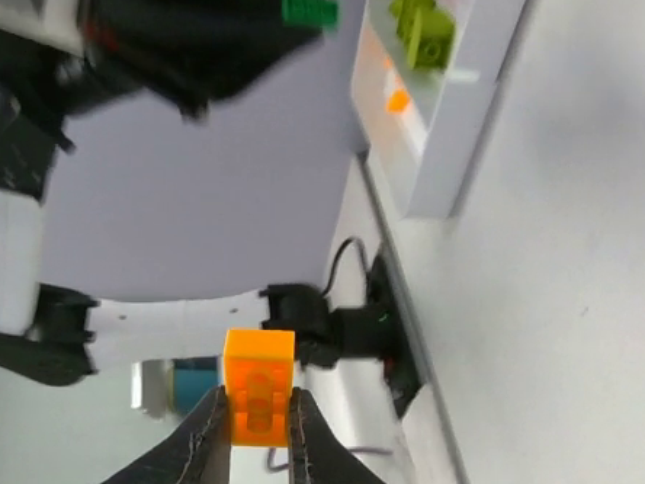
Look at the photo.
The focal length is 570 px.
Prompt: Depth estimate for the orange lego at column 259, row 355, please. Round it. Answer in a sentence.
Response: From the lens, the orange lego at column 259, row 355 is about 5 in away.

